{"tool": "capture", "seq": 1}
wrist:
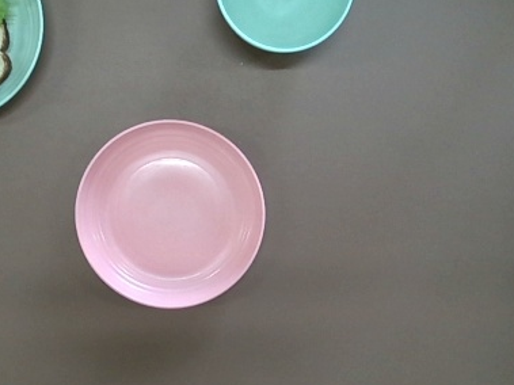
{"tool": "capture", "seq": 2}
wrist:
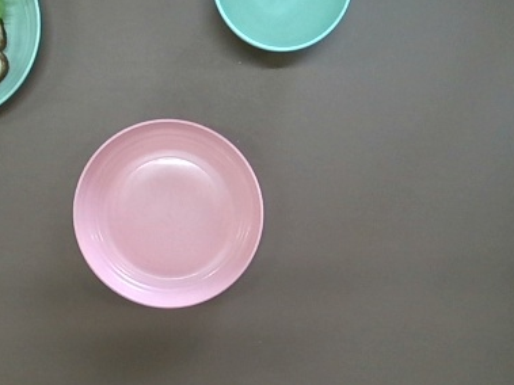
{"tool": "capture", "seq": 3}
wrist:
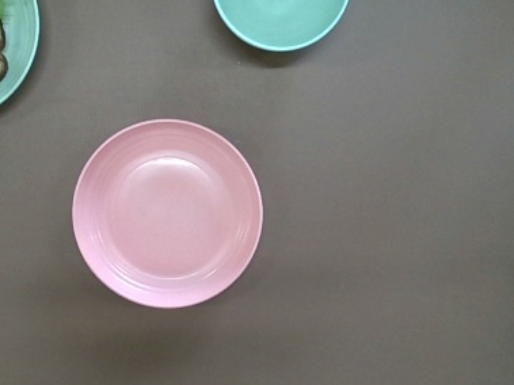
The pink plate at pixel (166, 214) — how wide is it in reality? 19.9 cm
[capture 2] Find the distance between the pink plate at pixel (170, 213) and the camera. 57.3 cm
